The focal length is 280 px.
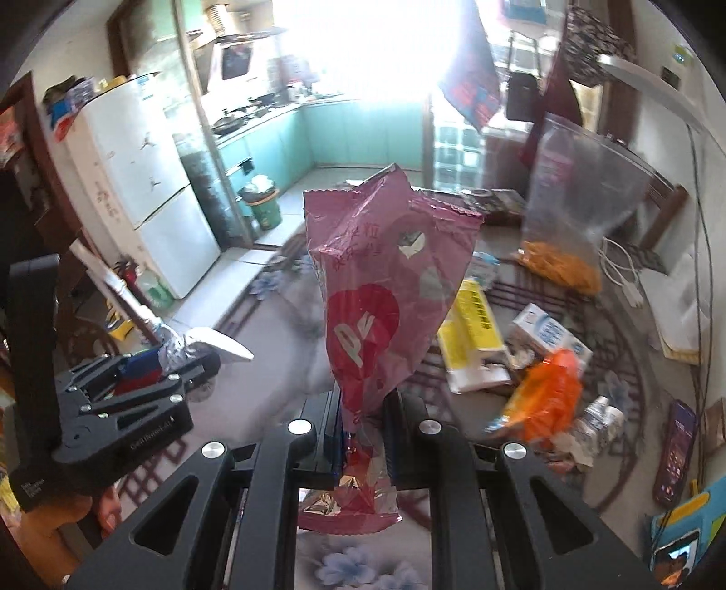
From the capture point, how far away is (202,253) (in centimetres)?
166.5

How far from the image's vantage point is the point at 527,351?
0.287 meters

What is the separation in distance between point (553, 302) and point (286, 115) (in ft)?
8.502

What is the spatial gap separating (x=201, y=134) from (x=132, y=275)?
1014mm

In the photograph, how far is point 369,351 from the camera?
0.075m

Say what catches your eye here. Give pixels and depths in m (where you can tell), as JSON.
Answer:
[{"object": "orange wrapper", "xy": [544, 404], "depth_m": 0.212}, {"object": "silvery-white paper", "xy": [181, 347], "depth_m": 0.177}, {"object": "crushed plastic bottle", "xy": [599, 417]}, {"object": "yellow packet", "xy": [473, 336], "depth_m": 0.293}, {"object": "pink snack wrapper", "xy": [381, 291], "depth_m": 0.071}]

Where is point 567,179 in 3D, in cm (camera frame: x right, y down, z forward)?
(32.5, -20.0, 32.2)

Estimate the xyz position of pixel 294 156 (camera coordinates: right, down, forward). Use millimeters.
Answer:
(-665, -1445, 2372)

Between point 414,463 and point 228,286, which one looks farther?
point 228,286

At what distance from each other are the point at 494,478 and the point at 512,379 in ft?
0.921

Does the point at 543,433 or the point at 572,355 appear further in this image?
the point at 572,355

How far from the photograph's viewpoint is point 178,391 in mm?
127

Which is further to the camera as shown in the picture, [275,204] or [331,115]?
[331,115]

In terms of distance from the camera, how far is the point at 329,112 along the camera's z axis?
7.141 ft

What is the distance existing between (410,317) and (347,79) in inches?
126.01

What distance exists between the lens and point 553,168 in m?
0.331

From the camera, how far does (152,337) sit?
643 millimetres

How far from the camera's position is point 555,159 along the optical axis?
0.322 metres
